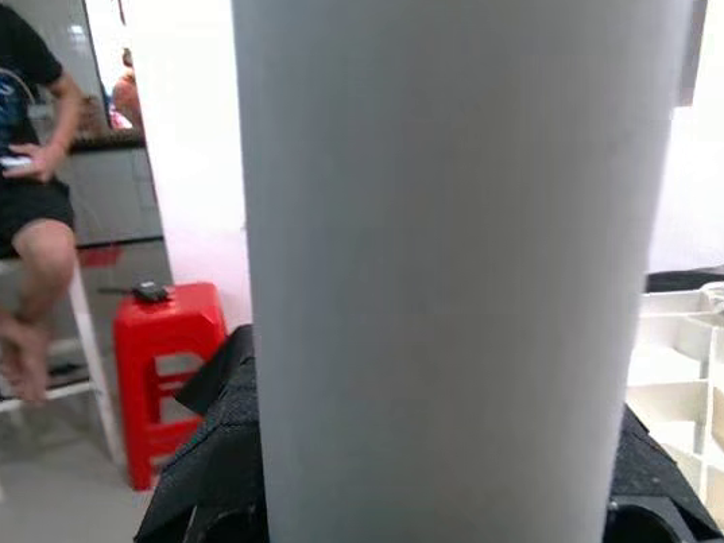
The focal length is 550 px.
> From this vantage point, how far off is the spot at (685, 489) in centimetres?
About 6.6 cm
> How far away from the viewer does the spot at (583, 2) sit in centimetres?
About 4.2 cm
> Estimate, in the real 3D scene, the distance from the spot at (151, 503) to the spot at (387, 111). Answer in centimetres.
About 5.1 cm
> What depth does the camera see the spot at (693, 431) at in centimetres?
About 30.3 cm
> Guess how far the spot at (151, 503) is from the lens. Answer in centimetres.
About 6.3 cm
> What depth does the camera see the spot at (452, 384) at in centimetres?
About 5.2 cm
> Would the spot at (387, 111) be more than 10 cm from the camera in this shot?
No
